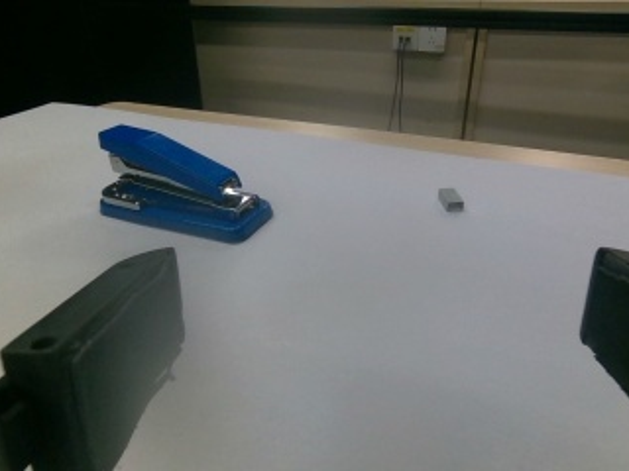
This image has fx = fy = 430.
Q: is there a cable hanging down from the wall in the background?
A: yes, there is
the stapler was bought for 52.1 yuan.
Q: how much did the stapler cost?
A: 52.1 yuan
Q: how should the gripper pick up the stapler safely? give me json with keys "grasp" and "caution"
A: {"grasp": "close the jaws across the narrow sides of the body and lift gently", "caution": "avoid pressing the top arm down, since that could eject a staple"}
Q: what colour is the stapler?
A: blue
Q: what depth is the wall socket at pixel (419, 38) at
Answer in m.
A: 1.343
